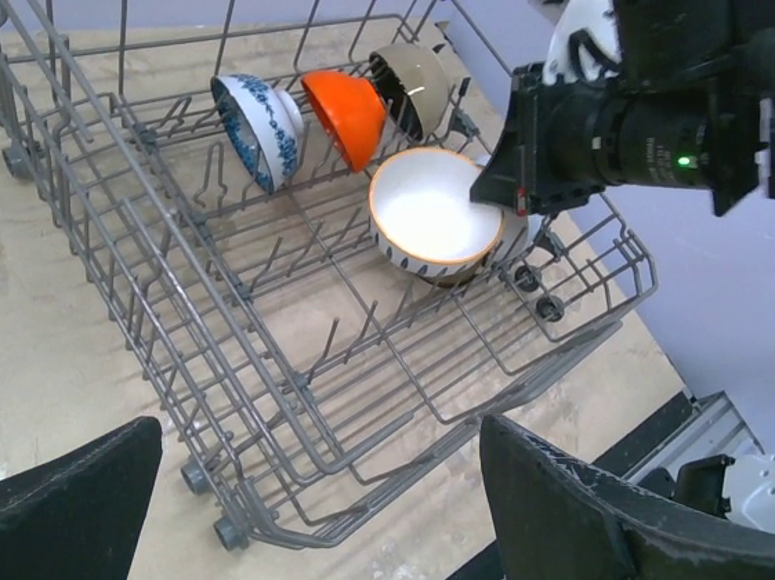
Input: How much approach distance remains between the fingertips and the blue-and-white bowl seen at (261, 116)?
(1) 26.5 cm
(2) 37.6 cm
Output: 2
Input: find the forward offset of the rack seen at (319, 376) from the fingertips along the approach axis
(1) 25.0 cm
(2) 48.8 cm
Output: 1
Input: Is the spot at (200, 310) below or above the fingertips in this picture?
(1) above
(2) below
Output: 1
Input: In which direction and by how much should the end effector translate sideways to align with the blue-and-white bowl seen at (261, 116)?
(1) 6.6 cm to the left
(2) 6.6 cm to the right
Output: 1
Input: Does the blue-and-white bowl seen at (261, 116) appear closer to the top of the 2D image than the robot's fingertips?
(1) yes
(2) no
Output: 1
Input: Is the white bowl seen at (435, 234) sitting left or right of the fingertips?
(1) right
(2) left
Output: 1
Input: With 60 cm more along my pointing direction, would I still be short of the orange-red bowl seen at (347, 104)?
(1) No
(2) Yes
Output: 1
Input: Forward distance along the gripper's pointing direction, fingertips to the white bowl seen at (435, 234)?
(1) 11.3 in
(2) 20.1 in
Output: 1
